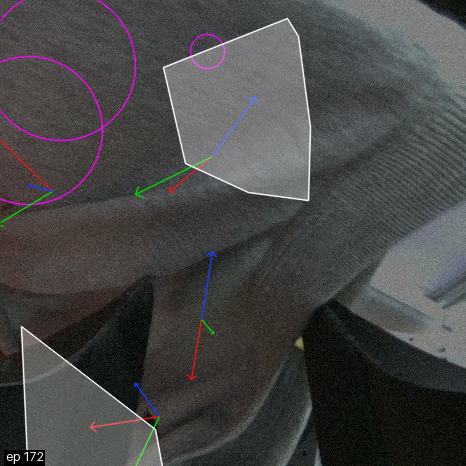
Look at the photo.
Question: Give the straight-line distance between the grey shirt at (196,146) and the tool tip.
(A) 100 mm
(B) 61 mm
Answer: B

